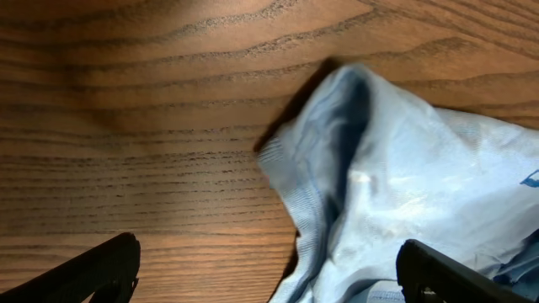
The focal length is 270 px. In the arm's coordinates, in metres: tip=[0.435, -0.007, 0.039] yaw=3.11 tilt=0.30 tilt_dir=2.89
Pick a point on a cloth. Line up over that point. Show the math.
Cloth: at (390, 169)
Where the gripper would land: (241, 174)
Gap right in the image ≈ 0.076 m
Gap up in the image ≈ -0.002 m
Image right, in the arm's axes = (cos(yaw), sin(yaw)) = (cos(3.11), sin(3.11)) = (-1.000, 0.032)
Image up, in the arm's axes = (-sin(yaw), cos(yaw)) = (-0.032, -1.000)
Move = gap right × image right + gap up × image up = 0.076 × (-1.000, 0.032) + (-0.002) × (-0.032, -1.000) = (-0.076, 0.004) m
Goal = tip + move = (0.435, -0.007) + (-0.076, 0.004) = (0.359, -0.003) m
Length of the move = √((-0.076)² + 0.004²) = 0.076 m
Lined up before moving (within 0.02 m)? 0.076 ≥ 0.02, so no
